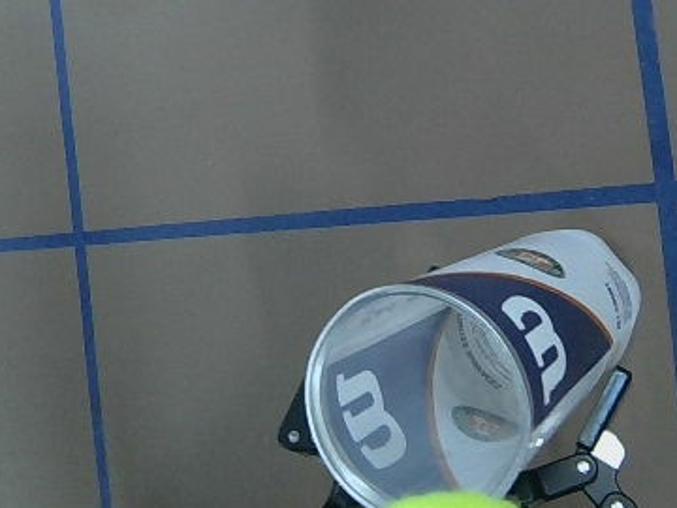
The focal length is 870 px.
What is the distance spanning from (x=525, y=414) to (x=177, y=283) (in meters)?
0.365

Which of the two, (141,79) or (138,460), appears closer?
(141,79)

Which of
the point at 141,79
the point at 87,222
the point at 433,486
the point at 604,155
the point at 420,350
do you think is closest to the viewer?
the point at 433,486

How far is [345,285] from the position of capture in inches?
20.75

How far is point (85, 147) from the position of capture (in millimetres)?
615

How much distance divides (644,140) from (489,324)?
211mm

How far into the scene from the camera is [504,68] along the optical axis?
462 millimetres

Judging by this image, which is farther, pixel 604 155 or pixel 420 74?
pixel 420 74

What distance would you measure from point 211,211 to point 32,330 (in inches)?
7.44

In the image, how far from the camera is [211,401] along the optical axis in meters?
0.587

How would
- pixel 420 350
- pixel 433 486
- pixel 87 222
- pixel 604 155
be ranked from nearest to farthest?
pixel 433 486 < pixel 420 350 < pixel 604 155 < pixel 87 222

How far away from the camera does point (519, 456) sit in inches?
10.65

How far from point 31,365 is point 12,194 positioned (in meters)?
0.128

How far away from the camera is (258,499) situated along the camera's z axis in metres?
0.577

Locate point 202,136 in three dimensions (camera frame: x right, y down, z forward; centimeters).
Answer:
(-8.9, -7.7, 56.5)

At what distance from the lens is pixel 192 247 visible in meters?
0.580

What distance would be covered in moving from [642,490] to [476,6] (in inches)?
10.66

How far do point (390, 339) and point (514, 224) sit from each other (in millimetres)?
166

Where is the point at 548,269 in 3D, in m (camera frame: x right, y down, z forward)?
(0.082, 0.006, 0.339)

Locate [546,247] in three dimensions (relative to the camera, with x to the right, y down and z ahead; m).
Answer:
(0.092, -0.003, 0.383)

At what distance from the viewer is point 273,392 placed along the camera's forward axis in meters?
0.561

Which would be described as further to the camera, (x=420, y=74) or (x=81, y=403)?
(x=81, y=403)

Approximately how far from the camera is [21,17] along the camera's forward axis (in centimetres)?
63.1
